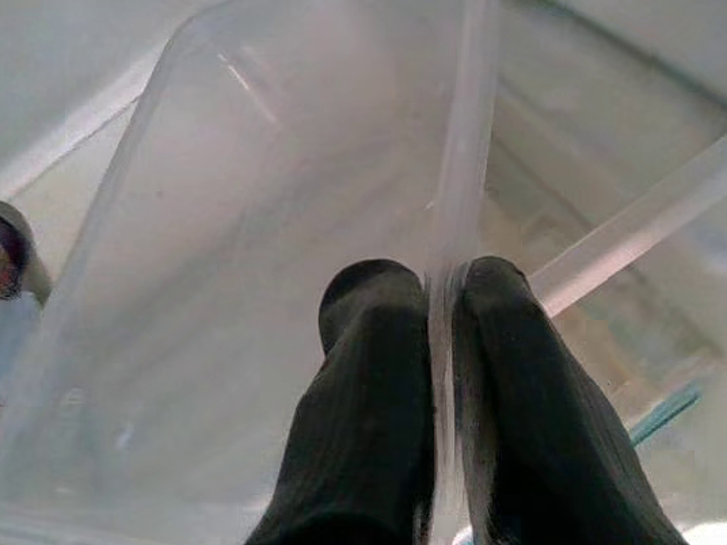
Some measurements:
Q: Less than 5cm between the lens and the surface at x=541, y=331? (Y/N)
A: N.
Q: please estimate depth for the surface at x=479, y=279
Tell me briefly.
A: The camera sees the surface at x=479, y=279 at a depth of 8.4cm.
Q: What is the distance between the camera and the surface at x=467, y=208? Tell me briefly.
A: Seen from the camera, the surface at x=467, y=208 lies at a depth of 10.2cm.
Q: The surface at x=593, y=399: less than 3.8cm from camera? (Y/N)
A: N.
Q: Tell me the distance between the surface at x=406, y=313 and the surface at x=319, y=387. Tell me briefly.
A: Straight-line distance, the surface at x=406, y=313 to the surface at x=319, y=387: 1.5cm.
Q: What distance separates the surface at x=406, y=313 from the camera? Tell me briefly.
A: The distance between the lens and the surface at x=406, y=313 is 7.3cm.
